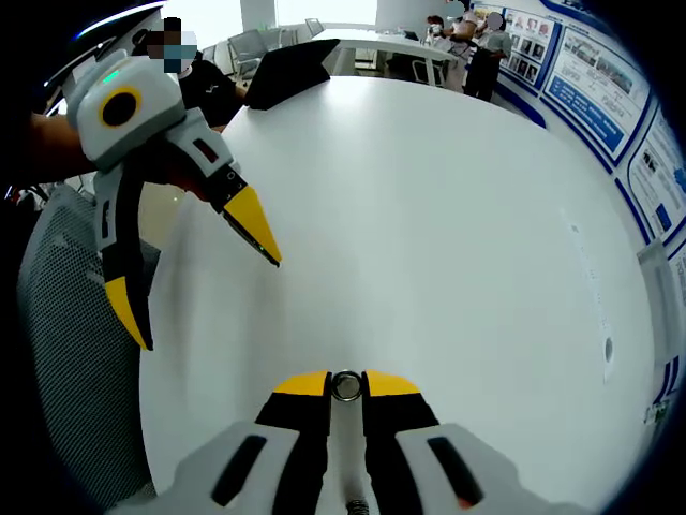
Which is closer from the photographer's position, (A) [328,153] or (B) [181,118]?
(B) [181,118]

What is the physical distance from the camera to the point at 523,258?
0.647 feet

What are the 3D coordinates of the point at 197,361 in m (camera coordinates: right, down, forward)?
(-0.122, 0.078, 0.143)

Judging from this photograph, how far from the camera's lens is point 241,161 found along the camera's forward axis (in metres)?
0.252

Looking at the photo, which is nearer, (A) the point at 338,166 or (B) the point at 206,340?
(B) the point at 206,340

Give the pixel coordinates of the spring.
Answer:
(345, 384)

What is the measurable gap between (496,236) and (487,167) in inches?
5.29

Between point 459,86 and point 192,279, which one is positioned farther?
point 459,86

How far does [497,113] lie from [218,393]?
2.560 feet

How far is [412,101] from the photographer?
1.178 ft

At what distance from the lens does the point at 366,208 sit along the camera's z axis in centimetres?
21.5

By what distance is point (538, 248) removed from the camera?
0.674 ft

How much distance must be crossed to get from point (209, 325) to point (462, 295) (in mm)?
215

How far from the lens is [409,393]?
3.04 inches

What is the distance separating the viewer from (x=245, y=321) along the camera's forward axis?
162 mm

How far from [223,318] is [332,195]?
0.155m

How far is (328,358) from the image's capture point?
0.152 m

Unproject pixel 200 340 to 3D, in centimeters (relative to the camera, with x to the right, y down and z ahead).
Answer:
(-12.0, 6.2, 15.1)
